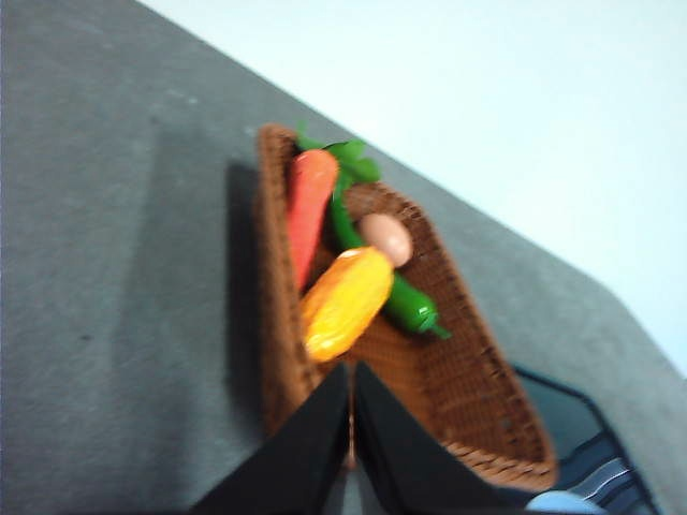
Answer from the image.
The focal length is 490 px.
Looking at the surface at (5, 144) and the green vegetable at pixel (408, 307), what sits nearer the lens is the surface at (5, 144).
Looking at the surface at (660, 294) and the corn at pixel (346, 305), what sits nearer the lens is the corn at pixel (346, 305).
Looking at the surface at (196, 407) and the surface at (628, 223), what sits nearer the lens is the surface at (196, 407).
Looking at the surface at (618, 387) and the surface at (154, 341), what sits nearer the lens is the surface at (154, 341).
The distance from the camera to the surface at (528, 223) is 0.99 m.
